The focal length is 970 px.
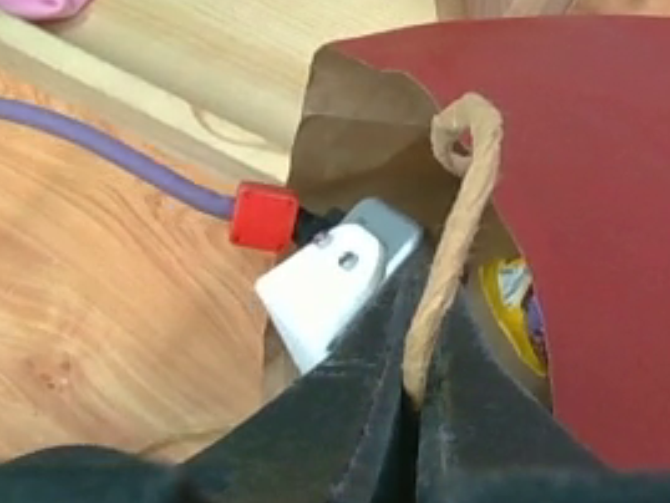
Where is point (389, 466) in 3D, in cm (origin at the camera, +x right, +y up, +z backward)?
(0.5, -1.7, -8.1)

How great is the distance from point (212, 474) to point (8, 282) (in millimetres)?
469

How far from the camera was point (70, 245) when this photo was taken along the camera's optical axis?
20.59 inches

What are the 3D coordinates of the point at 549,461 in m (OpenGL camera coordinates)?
(0.018, -0.017, -0.080)

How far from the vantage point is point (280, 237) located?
280 mm

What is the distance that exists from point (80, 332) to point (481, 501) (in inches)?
19.29

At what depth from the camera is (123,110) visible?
500 millimetres

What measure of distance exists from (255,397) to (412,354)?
373 mm

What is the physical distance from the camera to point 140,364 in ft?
1.62

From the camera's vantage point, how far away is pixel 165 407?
48.3 centimetres

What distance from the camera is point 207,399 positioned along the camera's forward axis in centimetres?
48.1

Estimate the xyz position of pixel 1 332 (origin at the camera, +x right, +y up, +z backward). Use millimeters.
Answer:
(-164, -39, -513)

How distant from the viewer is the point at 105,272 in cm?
51.4

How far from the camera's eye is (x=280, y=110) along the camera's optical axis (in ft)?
1.72

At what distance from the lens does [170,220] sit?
0.52 m
